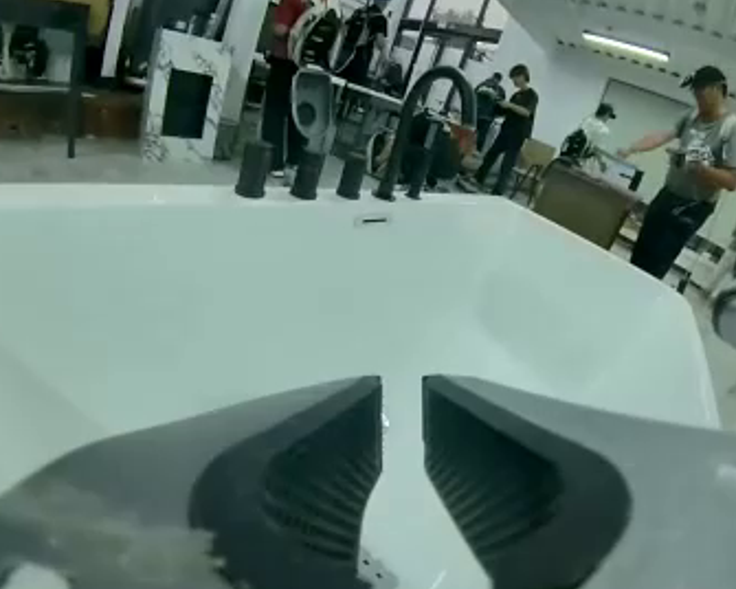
The image puts the spot at pixel [227, 93] at a depth of 80.6 in.
Of the two, the spot at pixel [416, 442] and the spot at pixel [491, 293], the farther is the spot at pixel [491, 293].
In camera coordinates, the spot at pixel [196, 264] has a depth of 17.4 in.
The camera's distance to the spot at pixel [603, 7] is greater than its distance to the spot at pixel [605, 365] by 59.0 in.
Seen from the camera, the spot at pixel [565, 335] lies at a depth of 38.1 in.
